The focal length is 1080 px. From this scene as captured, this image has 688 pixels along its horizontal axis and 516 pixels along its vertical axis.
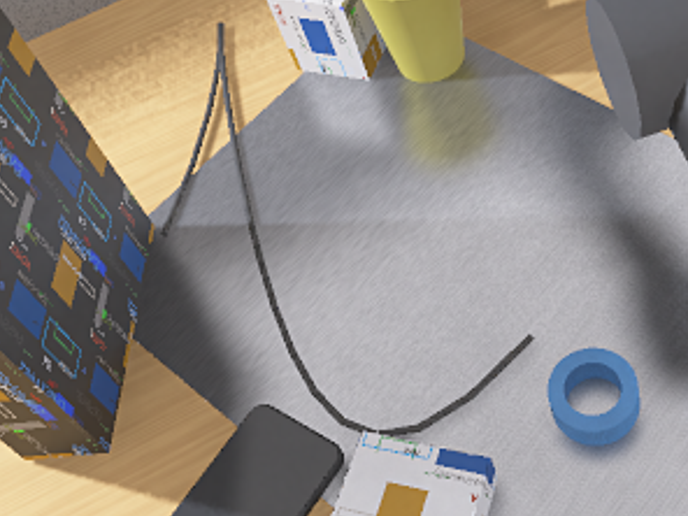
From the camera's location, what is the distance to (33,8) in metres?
1.018

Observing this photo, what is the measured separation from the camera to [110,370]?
2.258 ft

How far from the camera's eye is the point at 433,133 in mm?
749

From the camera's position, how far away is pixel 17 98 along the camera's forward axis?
2.006 feet

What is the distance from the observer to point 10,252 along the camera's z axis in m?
0.593

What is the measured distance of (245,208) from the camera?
75.2cm

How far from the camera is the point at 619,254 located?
65.6cm

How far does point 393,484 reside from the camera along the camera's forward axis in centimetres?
58.7

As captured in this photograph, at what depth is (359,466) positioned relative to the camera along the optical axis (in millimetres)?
598
